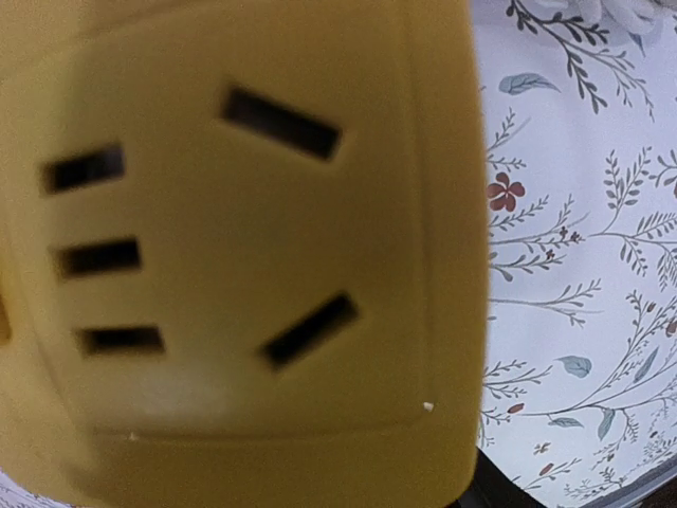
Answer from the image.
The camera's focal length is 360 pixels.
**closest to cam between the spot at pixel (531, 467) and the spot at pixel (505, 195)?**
spot at pixel (505, 195)

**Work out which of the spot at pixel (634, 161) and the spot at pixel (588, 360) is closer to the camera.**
spot at pixel (634, 161)

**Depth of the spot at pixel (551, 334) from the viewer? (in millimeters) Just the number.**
132

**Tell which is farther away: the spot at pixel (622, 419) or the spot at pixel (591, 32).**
spot at pixel (622, 419)

